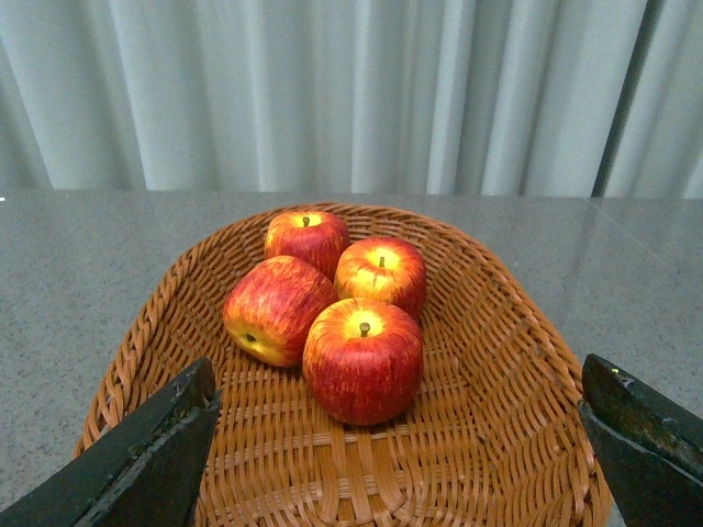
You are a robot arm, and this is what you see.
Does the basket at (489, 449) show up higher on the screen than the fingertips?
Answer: no
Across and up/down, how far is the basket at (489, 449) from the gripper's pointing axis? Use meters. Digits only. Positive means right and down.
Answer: (+0.066, +0.138)
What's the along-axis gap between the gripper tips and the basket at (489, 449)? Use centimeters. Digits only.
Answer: 7.9
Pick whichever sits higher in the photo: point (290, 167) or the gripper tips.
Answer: point (290, 167)
